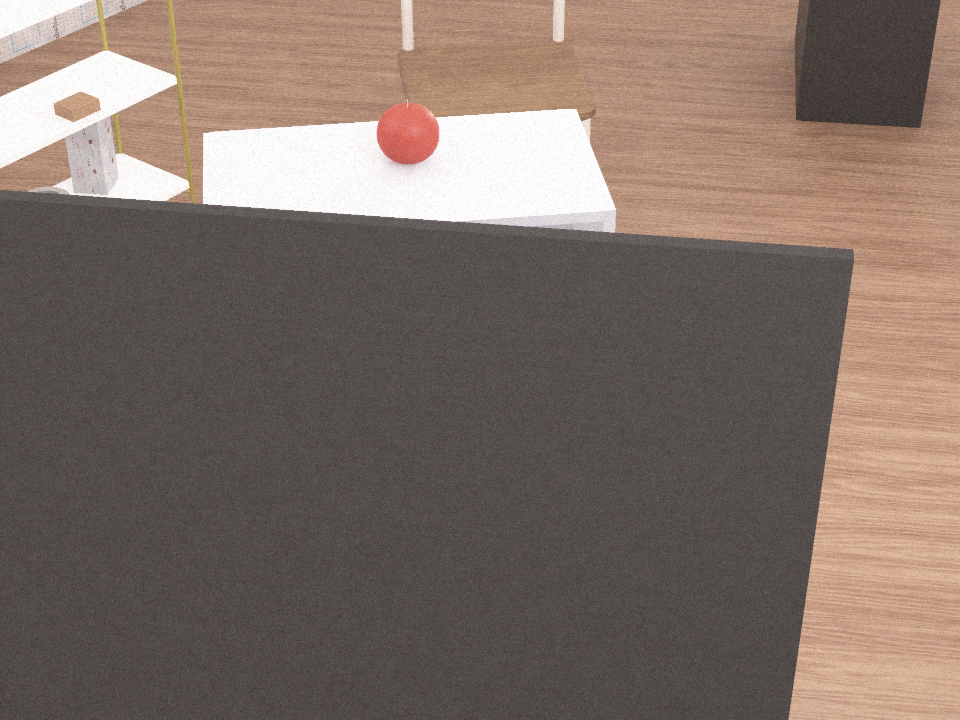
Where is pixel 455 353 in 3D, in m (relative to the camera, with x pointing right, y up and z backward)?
(-0.027, 0.007, -1.847)

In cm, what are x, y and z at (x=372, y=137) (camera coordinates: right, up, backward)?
(-14.5, 30.1, -227.6)

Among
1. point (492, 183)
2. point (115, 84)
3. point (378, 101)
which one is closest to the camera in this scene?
point (492, 183)

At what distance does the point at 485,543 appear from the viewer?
78.68 inches

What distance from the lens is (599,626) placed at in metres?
2.048

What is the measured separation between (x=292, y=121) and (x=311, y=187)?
2.785 m

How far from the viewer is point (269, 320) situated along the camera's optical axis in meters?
1.859

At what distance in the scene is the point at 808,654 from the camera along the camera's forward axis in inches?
122.29

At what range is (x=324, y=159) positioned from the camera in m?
2.226

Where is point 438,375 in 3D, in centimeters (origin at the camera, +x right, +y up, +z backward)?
(-4.6, -1.7, -186.8)

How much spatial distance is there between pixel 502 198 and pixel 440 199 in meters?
0.079

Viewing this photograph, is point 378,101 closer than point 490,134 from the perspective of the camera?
No

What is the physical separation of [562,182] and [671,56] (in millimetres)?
3189

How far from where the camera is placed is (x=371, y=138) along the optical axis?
7.460 ft

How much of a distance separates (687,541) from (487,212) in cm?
48.4

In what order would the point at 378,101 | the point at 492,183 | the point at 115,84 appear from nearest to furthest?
1. the point at 492,183
2. the point at 115,84
3. the point at 378,101

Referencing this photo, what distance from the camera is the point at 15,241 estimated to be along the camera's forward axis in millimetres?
1848

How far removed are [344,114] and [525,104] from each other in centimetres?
110.8

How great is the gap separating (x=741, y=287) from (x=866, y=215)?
2.798m

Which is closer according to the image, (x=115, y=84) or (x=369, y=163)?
(x=369, y=163)

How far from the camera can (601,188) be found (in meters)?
2.156

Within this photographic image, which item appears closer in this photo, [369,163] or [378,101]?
[369,163]

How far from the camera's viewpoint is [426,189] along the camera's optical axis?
2158mm
